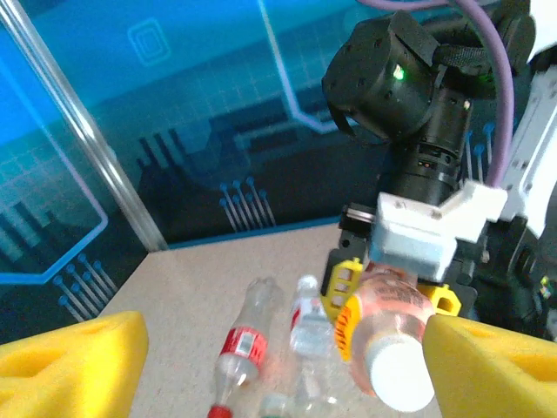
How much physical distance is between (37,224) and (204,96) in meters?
0.429

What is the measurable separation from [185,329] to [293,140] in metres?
0.434

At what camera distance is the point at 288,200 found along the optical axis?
2.655ft

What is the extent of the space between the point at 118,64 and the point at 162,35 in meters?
0.127

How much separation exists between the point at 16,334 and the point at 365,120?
721mm

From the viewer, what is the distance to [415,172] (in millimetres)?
244

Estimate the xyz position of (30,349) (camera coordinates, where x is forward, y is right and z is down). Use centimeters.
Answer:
(7.1, -5.2, 3.0)

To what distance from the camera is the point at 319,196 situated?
30.83 inches

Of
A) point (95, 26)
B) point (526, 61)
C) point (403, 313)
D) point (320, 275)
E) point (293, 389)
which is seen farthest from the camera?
point (95, 26)

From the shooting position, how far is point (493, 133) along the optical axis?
0.629 meters

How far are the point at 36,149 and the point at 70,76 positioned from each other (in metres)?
0.183

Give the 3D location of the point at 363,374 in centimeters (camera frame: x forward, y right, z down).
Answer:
(16.9, 4.3, 8.3)

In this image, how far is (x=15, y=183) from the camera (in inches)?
25.79

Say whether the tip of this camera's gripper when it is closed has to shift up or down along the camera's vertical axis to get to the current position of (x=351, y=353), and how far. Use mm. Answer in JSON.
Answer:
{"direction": "down", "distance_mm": 47}

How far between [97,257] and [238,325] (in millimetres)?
475

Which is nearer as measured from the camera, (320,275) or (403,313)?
(403,313)

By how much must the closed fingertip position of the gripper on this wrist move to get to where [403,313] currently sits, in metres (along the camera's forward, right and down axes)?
(0.081, 0.063, 0.020)

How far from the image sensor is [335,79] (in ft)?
0.771

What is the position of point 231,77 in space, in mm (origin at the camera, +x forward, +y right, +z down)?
(681, -96, -263)

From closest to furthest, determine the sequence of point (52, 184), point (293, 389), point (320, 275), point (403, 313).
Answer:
point (403, 313) < point (293, 389) < point (320, 275) < point (52, 184)

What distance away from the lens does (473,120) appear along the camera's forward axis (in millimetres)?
624

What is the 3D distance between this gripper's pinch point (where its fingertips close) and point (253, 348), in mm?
418

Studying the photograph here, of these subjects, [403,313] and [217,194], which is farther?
[217,194]

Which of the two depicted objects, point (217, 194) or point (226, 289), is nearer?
point (226, 289)

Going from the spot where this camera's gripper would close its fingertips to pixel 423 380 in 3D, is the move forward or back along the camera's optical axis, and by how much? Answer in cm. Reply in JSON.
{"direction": "forward", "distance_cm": 5.7}

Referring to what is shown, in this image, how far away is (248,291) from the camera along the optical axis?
58.0 centimetres

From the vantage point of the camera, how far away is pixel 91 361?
0.228 ft
